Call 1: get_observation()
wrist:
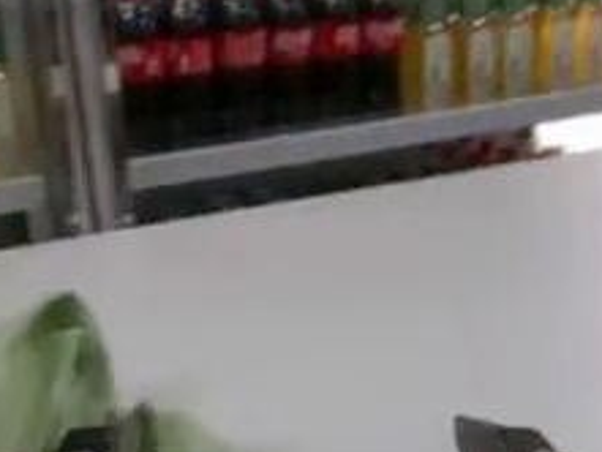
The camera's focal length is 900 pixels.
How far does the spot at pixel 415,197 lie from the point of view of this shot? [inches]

25.0 inches

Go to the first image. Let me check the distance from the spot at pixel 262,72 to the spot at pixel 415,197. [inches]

23.8 inches

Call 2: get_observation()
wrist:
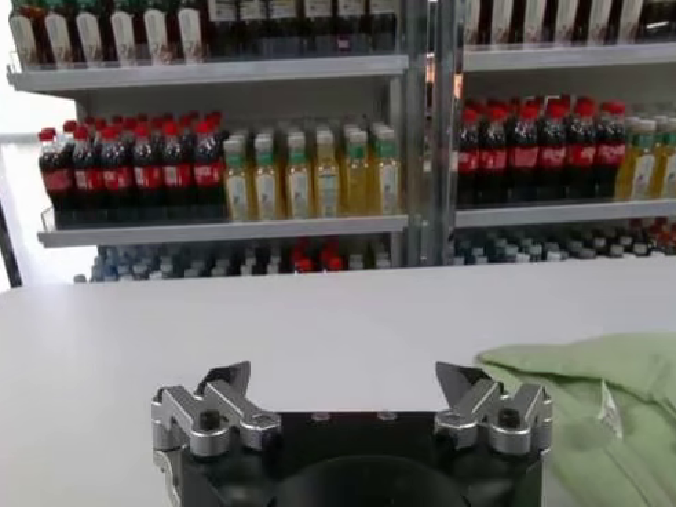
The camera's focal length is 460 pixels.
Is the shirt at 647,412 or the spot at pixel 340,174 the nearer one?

the shirt at 647,412

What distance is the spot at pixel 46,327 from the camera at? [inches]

17.9 inches

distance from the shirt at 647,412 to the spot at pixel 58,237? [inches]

45.7 inches

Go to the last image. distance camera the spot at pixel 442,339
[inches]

16.6 inches

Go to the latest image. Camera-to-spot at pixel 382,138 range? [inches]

42.3 inches

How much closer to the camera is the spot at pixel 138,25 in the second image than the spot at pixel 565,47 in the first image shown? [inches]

16.1 inches

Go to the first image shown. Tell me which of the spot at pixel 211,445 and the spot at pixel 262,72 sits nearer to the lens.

the spot at pixel 211,445

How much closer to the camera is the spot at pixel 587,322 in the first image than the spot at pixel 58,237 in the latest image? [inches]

24.8 inches

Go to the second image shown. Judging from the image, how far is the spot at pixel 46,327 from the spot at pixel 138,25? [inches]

31.4 inches

